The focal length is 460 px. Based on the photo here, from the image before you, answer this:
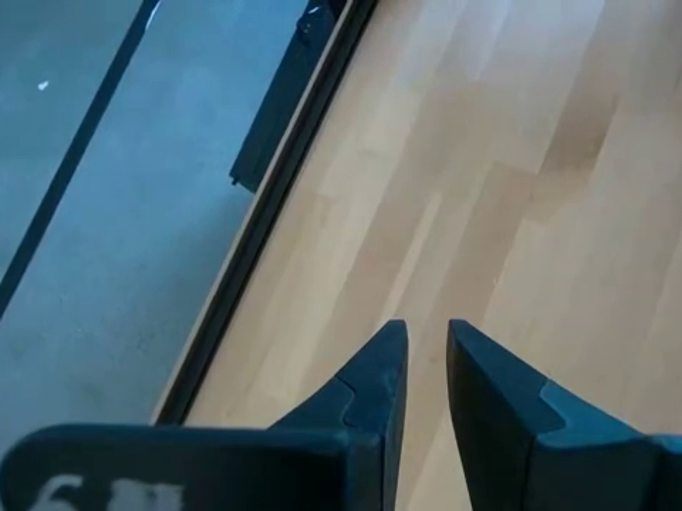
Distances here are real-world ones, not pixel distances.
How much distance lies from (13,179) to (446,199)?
1761 mm

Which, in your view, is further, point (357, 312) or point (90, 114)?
point (90, 114)

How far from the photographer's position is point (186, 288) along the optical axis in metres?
1.43

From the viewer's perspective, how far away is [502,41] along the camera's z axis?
1.594 feet

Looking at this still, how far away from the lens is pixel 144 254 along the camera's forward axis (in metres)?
1.50

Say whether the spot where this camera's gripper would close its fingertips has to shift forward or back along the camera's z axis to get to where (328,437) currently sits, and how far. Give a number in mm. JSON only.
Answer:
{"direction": "back", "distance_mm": 73}

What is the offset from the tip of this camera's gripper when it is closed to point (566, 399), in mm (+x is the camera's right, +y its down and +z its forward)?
(13, 1, -43)

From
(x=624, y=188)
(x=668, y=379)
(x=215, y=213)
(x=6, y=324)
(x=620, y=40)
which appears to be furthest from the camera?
(x=6, y=324)

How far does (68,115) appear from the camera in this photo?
1.70m

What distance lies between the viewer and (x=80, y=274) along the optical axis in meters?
1.55

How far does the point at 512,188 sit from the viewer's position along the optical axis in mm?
451

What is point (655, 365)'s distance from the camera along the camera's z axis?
385 mm

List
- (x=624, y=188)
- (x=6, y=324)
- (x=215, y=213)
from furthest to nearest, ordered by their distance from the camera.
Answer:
(x=6, y=324), (x=215, y=213), (x=624, y=188)

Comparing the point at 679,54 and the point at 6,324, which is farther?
the point at 6,324

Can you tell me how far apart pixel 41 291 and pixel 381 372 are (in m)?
1.78

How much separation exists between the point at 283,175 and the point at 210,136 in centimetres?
111.3

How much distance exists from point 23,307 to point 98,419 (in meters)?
0.47

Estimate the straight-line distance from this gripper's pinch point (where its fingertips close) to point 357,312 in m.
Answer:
0.36

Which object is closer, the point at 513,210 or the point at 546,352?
the point at 546,352

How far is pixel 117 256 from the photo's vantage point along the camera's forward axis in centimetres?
152.3

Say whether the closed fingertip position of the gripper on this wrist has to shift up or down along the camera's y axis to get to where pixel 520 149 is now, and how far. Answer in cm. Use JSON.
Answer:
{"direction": "up", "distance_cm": 12.8}

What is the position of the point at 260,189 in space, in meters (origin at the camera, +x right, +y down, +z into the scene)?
(-0.085, -0.071, 0.508)

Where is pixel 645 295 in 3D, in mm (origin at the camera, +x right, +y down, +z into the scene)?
(281, 37, 398)

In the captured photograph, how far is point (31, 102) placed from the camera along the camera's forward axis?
174.9 cm

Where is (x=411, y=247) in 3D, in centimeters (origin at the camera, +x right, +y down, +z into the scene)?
(7.2, -0.8, 46.5)

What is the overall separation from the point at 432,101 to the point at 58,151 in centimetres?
160.4

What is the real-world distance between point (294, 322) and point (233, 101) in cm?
122.7
